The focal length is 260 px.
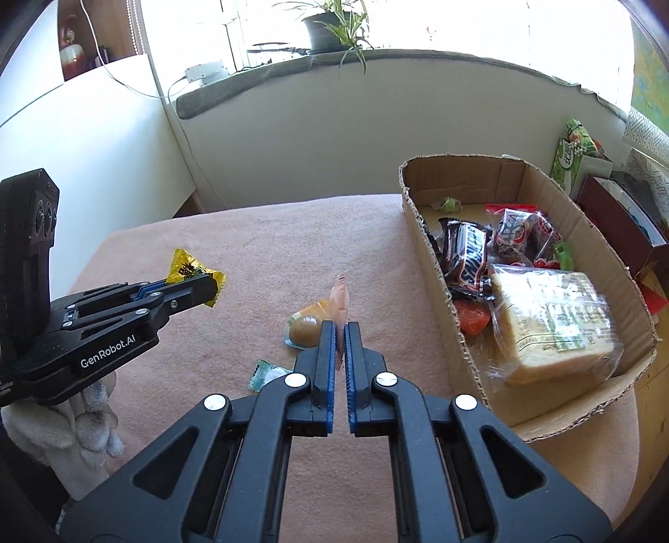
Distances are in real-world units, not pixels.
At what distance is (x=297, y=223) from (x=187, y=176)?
65.5 centimetres

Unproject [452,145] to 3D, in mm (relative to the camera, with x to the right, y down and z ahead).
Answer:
(316, -321, 598)

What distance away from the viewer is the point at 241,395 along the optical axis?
0.167 metres

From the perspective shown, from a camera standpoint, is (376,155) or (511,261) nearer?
(511,261)

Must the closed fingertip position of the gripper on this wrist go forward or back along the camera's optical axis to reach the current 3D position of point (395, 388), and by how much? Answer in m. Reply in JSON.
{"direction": "back", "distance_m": 0.055}

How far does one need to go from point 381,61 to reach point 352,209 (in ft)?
1.481

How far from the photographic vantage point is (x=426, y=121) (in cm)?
56.2

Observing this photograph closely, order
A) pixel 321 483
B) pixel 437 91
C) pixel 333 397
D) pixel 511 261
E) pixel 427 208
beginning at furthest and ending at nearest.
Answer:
1. pixel 437 91
2. pixel 427 208
3. pixel 511 261
4. pixel 321 483
5. pixel 333 397

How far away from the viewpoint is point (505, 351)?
0.417 ft

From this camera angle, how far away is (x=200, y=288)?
5.82 inches

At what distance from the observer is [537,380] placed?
11.3 cm

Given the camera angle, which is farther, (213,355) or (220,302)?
(220,302)

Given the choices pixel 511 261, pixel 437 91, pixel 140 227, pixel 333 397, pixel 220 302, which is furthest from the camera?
pixel 437 91

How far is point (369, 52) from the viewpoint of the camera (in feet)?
1.472

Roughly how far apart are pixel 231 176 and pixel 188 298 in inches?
27.20

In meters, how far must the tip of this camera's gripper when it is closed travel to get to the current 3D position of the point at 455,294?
0.090

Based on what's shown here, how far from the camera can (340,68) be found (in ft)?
1.584

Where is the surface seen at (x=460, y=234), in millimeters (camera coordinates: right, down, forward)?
(99, -23, 187)

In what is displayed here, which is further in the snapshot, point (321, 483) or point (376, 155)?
point (376, 155)

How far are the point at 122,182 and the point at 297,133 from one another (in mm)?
482

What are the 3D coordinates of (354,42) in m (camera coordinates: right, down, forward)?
(0.034, -0.413, 0.348)

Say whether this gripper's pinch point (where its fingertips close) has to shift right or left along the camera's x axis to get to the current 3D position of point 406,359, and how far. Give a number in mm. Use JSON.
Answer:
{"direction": "right", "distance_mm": 49}

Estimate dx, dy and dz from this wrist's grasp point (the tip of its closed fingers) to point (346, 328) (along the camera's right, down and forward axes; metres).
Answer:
(0.003, -0.007, -0.016)

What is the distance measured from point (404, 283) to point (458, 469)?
0.175 m

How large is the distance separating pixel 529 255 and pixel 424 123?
1.715 ft

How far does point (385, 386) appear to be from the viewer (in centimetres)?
7.5

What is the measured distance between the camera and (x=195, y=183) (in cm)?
74.3
